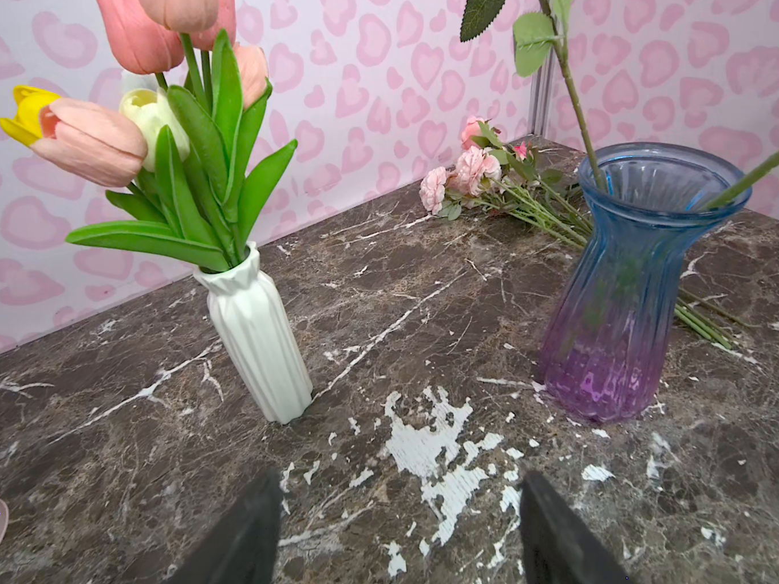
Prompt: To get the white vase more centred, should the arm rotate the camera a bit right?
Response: no

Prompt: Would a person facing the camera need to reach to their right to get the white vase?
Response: yes

